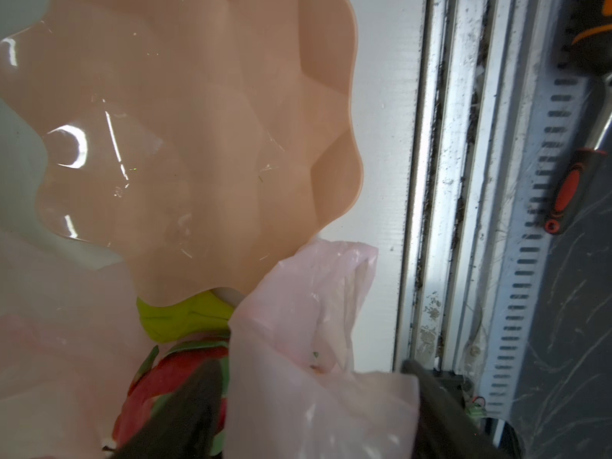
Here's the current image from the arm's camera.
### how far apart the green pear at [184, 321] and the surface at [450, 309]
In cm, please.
They're about 25.5 cm apart.

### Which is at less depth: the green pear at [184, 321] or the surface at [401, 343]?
The green pear at [184, 321] is the nearer one.

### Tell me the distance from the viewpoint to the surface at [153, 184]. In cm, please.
That's 23.1 cm.

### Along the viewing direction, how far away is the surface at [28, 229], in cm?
The depth is 27.7 cm.

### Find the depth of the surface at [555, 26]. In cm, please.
Maybe 18.8 cm.

